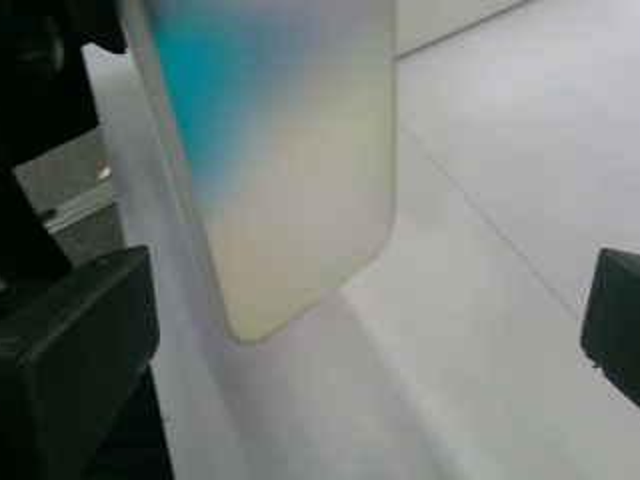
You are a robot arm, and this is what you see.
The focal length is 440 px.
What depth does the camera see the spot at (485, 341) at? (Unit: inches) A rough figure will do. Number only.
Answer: 8
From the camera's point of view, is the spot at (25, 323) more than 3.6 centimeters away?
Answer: Yes
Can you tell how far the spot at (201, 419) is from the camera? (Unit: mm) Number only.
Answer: 216
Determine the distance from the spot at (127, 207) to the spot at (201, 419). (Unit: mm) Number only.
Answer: 167
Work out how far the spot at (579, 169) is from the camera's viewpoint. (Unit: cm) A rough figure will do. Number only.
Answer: 25
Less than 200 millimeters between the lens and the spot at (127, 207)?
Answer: No
